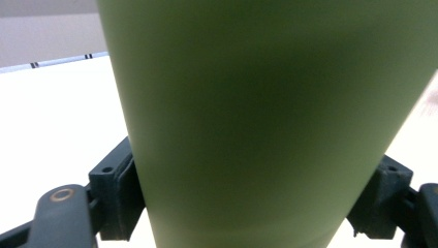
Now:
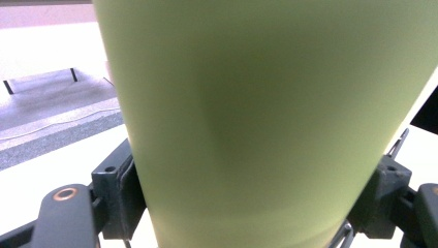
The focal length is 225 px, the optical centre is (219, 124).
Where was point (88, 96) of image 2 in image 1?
hidden
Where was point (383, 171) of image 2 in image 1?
on the gripper
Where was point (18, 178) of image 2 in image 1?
[83, 64]
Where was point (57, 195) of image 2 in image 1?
on the gripper
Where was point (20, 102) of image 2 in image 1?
hidden
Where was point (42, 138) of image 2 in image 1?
hidden
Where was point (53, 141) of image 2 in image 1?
hidden
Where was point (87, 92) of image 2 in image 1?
hidden
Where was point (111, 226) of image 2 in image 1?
on the gripper
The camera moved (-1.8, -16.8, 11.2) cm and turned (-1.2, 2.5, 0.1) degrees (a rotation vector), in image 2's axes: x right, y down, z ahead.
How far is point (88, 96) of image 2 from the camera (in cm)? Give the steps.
Match in image 1: hidden, so can't triangulate
Estimated depth ≈ 170.8 cm
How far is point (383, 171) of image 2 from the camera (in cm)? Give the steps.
Match in image 1: it moves with the camera, so can't triangulate
Estimated depth ≈ 6.5 cm
